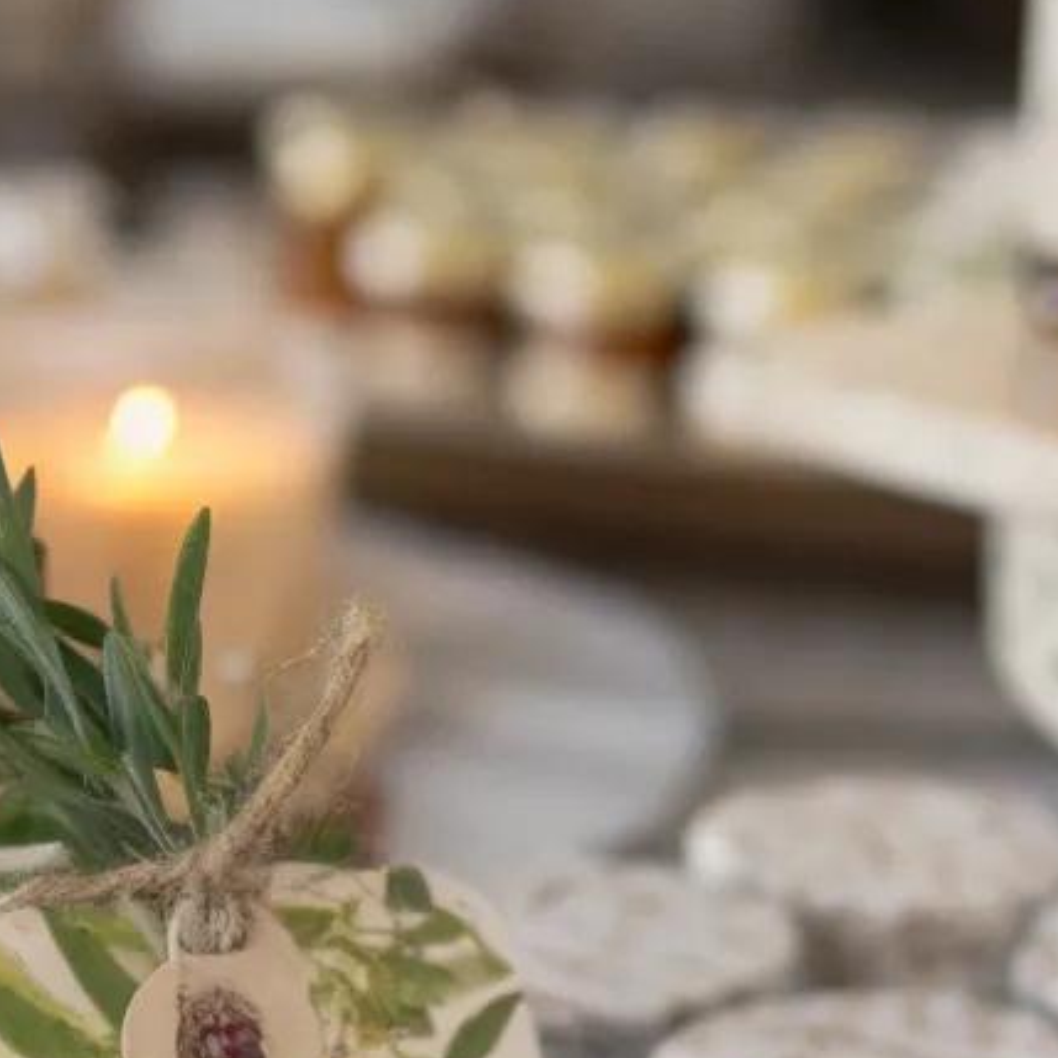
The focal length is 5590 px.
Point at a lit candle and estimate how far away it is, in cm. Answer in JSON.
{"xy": [178, 477], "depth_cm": 81.9}
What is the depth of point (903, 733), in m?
0.961
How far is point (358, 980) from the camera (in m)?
0.555
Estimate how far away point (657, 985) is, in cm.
60.7
